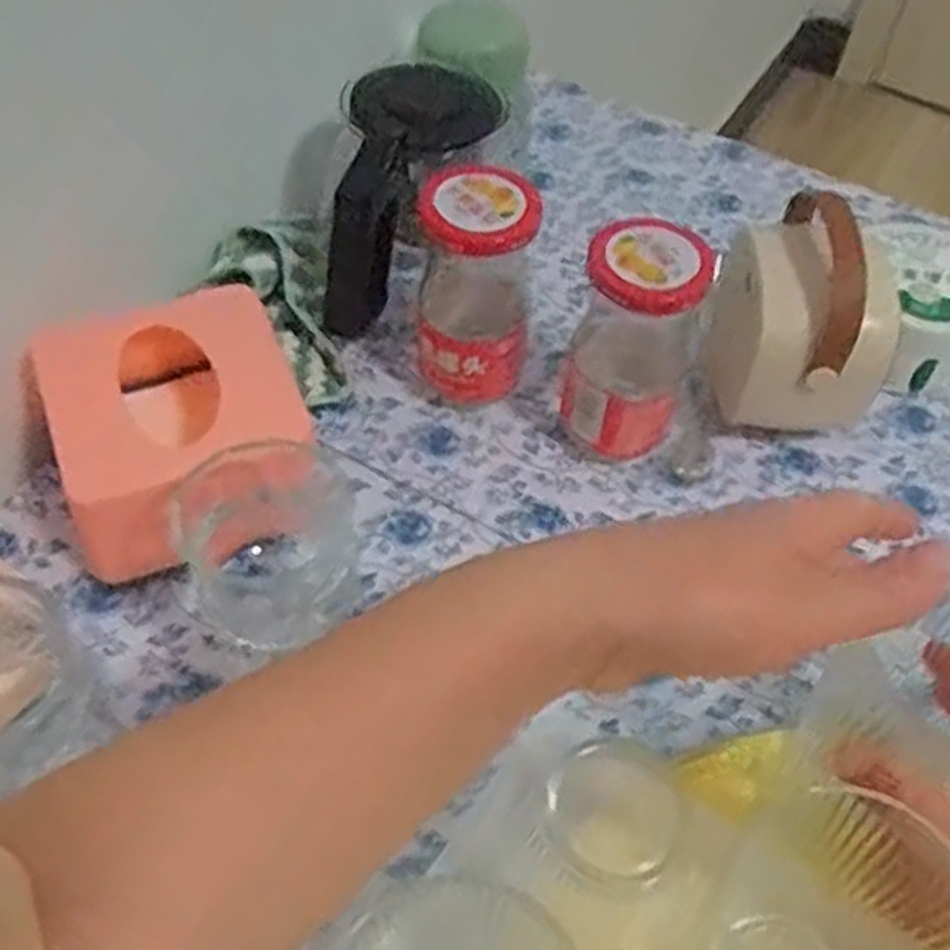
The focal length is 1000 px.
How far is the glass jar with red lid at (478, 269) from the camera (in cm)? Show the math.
Endpoints: (485, 164), (457, 404)
Actual span: about 12.5 cm
Span in the image = sqrt((485 - 457)^2 + (404 - 164)^2) = 242 px
Distance = focal length * actual span / span in the image = 1000 * 12.5 / 242 = 51.7 cm
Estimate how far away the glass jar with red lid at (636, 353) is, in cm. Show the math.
Endpoints: (665, 219), (601, 460)
Actual span: about 12.4 cm
Span in the image = sqrt((665 - 601)^2 + (460 - 219)^2) = 249 px
Distance = focal length * actual span / span in the image = 1000 * 12.4 / 249 = 49.8 cm
